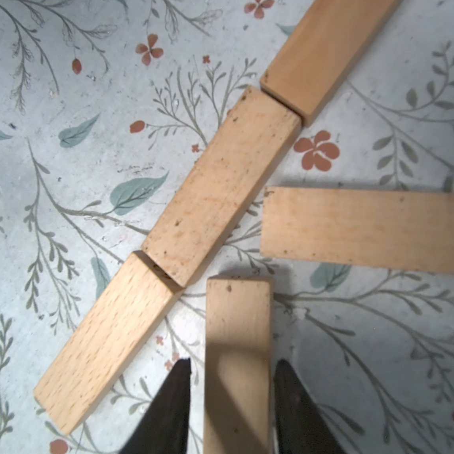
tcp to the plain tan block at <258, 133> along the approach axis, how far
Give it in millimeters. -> 42 mm
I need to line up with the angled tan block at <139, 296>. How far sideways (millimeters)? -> Left by 39 mm
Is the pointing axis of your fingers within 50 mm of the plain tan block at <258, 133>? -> Nope
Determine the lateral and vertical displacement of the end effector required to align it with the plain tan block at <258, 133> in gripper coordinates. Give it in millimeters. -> Right by 8 mm / up by 71 mm
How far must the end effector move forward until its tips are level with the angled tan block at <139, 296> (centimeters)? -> 2.1 cm
